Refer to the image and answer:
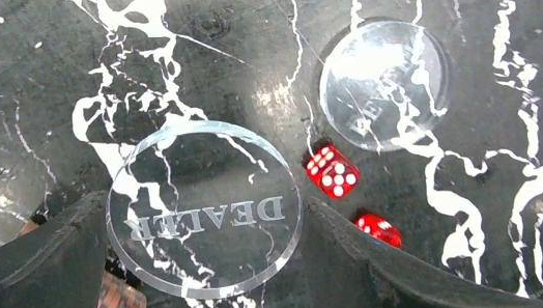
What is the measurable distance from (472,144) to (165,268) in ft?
0.543

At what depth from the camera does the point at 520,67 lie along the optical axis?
22.2cm

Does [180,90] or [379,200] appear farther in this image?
[379,200]

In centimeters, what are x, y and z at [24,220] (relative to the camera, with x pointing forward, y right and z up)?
(20.1, -11.9, -3.2)

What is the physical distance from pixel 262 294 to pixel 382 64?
0.130 meters

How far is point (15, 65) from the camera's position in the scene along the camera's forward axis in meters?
0.178

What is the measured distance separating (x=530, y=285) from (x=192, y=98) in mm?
216

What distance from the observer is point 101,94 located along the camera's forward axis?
189 millimetres

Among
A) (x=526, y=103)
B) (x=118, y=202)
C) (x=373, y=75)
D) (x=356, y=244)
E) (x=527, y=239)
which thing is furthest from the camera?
(x=527, y=239)

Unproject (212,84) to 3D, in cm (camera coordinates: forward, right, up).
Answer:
(19.7, -2.6, 3.1)

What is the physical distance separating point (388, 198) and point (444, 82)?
0.201 ft

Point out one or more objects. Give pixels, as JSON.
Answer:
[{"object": "clear DEALER disc", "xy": [204, 208]}]

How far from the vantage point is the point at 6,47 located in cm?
17.4

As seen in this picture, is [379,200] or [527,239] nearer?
[379,200]

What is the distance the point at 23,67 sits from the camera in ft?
0.585

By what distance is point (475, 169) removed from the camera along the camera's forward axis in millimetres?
237

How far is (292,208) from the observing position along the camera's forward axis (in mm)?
137

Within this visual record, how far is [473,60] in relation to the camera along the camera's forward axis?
21.6 centimetres
